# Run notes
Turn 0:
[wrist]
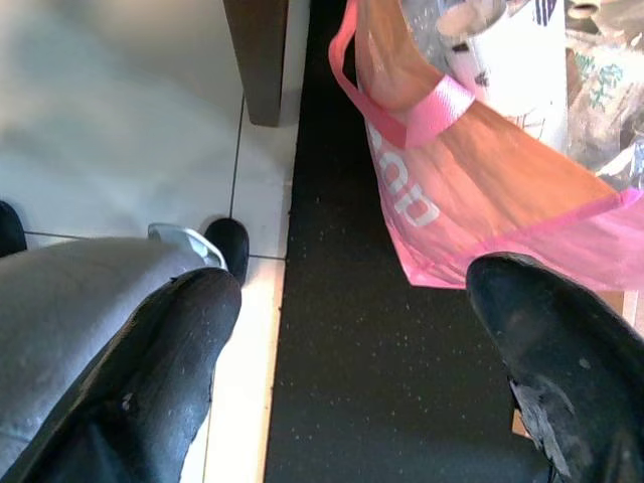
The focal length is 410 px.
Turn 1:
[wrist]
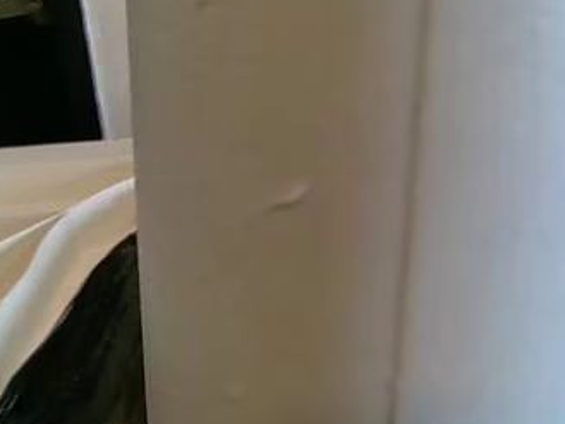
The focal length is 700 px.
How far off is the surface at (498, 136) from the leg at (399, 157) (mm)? 9
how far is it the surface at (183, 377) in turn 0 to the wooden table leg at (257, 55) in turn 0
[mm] 339
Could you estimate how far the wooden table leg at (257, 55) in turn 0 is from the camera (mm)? 354
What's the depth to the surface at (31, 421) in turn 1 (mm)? 61
